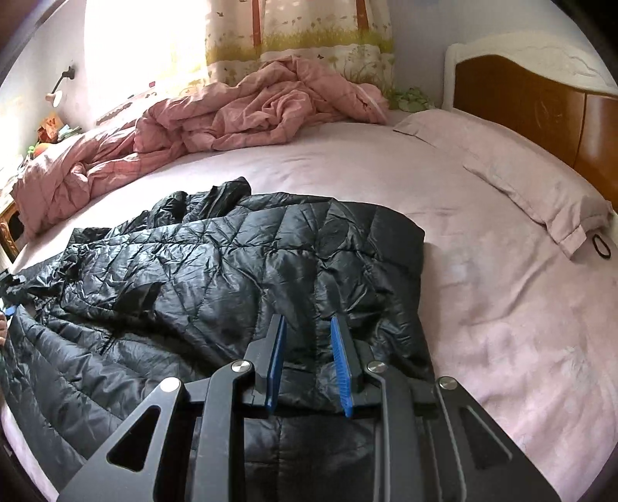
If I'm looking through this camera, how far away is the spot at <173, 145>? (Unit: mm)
About 602 mm.
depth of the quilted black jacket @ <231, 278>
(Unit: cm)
19.6 cm.
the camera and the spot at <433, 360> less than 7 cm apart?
no
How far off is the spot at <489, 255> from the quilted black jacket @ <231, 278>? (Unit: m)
0.280 m
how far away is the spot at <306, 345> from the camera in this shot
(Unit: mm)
Maybe 151 mm.
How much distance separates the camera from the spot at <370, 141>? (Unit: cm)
53.5 cm from the camera.
